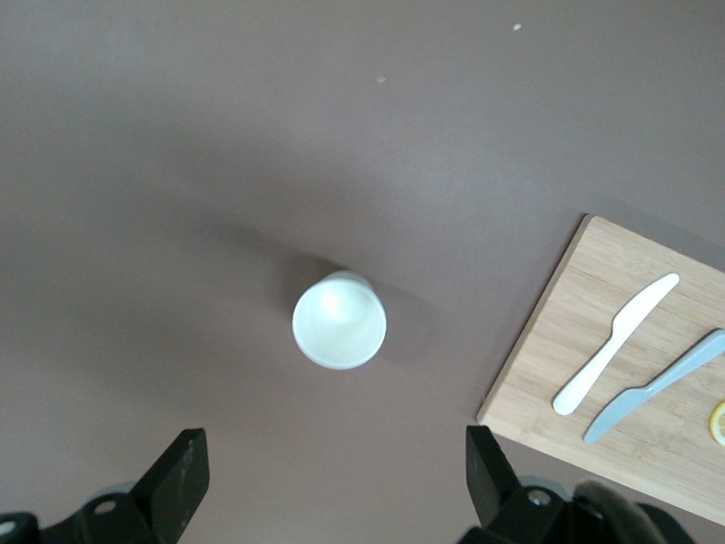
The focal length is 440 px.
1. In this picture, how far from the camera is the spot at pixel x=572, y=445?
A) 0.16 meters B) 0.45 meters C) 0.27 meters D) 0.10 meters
B
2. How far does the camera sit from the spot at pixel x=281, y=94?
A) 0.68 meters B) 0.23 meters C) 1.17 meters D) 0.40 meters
D
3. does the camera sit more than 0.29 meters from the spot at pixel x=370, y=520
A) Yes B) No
A
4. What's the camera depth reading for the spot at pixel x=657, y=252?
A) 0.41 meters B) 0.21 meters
A
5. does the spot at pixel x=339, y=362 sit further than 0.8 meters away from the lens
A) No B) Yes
A
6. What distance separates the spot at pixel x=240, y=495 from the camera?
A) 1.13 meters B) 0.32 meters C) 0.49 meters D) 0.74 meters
C
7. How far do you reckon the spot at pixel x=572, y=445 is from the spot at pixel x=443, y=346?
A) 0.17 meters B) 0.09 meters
A
